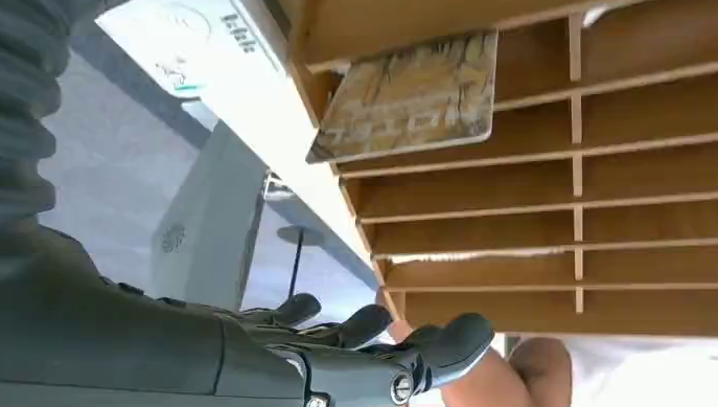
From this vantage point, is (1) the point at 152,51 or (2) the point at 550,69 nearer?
(2) the point at 550,69

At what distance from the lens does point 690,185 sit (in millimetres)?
173

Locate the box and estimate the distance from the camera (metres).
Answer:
(645, 177), 0.181 metres

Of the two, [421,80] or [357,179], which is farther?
[357,179]

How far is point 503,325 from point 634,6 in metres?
0.161

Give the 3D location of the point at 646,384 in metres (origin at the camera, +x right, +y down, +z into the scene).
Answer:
(0.418, 0.263, 0.642)

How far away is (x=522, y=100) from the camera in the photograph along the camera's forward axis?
164mm

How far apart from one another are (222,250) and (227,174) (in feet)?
0.770

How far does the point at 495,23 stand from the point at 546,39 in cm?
3.3

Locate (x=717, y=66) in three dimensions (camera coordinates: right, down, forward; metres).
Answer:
(0.111, -0.042, 0.142)

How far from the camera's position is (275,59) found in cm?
23.2

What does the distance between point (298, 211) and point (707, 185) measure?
2.116m

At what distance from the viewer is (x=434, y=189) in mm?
215

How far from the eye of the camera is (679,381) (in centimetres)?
65.7

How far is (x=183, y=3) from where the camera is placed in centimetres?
20.5

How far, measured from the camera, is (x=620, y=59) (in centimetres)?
15.5

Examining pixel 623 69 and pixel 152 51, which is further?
pixel 152 51

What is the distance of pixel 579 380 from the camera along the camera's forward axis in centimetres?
64.5
